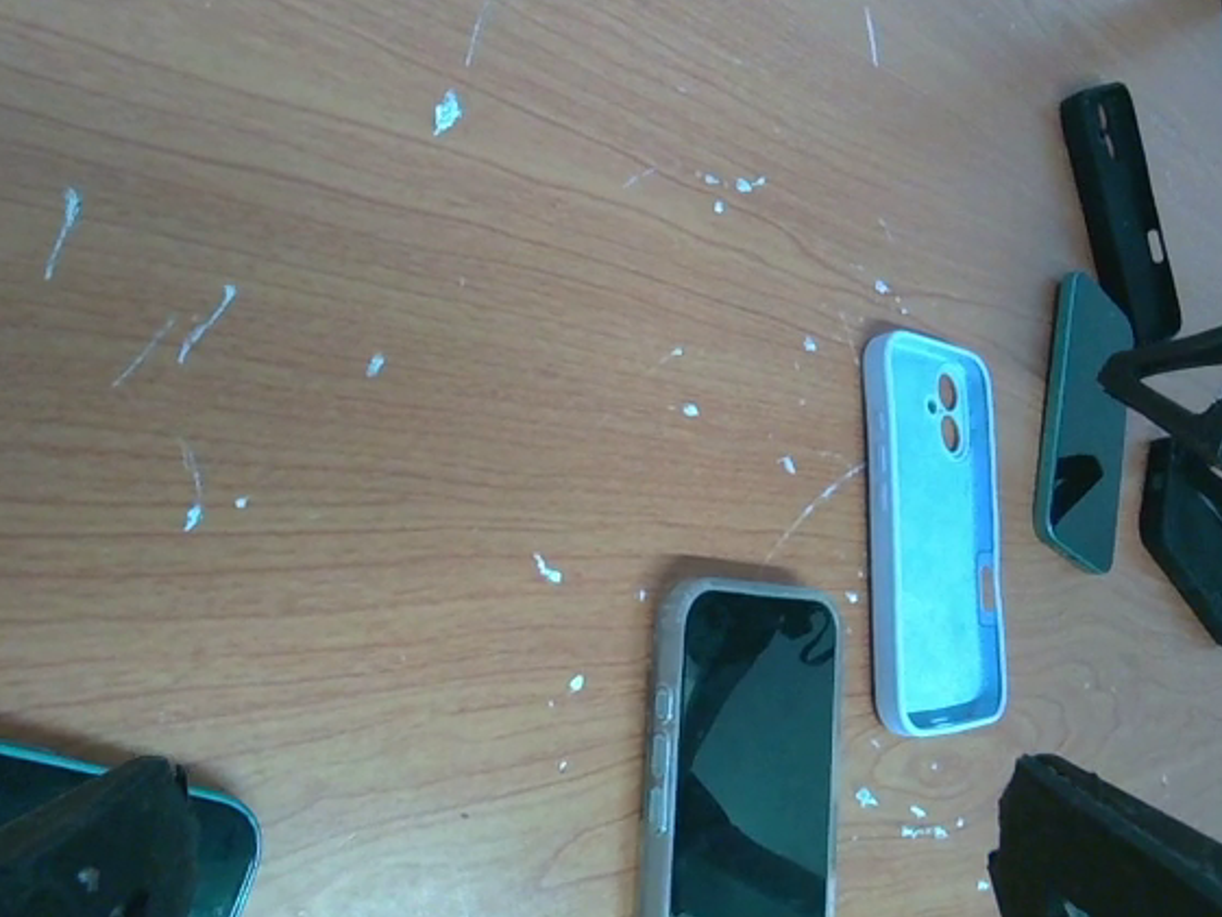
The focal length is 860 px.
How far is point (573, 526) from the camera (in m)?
0.23
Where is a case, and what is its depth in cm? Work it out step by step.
Location: (933, 504)
Opposite edges: (927, 337), (942, 733)
Size in the image = √((942 − 927)² + (733 − 337)²) = 396 px
Actual size ≈ 15.3 cm
Distance = focal length × actual size / size in the image = 860 × 15.3 / 396 = 33.2 cm
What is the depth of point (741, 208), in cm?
28.6
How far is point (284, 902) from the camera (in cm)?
17.7
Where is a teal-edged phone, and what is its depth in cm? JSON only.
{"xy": [1083, 419], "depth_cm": 42.4}
